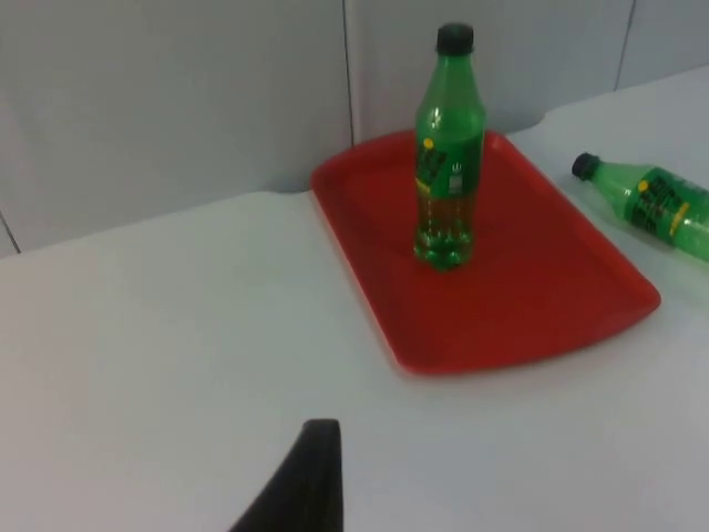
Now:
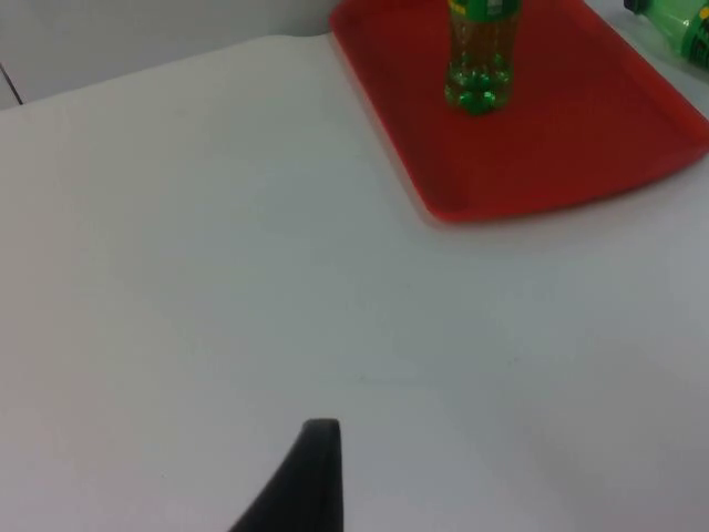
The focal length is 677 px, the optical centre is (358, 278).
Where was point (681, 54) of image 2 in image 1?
[624, 218]
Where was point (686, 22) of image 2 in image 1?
[627, 192]
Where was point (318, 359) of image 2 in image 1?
hidden
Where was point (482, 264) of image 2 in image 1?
[450, 417]
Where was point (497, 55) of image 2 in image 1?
[460, 221]
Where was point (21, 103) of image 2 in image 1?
[19, 252]
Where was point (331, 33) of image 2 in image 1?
[312, 192]
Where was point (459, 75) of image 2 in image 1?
[426, 237]
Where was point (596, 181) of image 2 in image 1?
[551, 337]
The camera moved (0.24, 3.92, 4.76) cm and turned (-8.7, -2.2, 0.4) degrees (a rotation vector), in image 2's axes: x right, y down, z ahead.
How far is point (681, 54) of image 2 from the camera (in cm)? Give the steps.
Same point in image 1: (624, 218)
Lens distortion: small
Without the rotation = (624, 218) rotated by (8.7, 2.2, -0.4) degrees = (661, 108)
Disparity in y = 108 − 54 = 54 px
Pixels from centre = 108 − 278 = -170 px
Depth = (focal length × move down − pixels from centre × move ahead) / disparity = (677 × 3.92 − (-170) × 4.76) / 54 = (2653.84 − (-809.2)) / 54 = 3463.04 / 54 = 64.1 cm
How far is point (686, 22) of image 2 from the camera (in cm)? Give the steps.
Same point in image 1: (627, 192)
Lens distortion: small
Without the rotation = (627, 192) rotated by (8.7, 2.2, -0.4) degrees = (666, 80)
Disparity in y = 80 − 22 = 58 px
Pixels from centre = 80 − 278 = -198 px
Depth = (focal length × move down − pixels from centre × move ahead) / disparity = (677 × 3.92 − (-198) × 4.76) / 58 = (2653.84 − (-942.48)) / 58 = 3596.32 / 58 = 62.0 cm
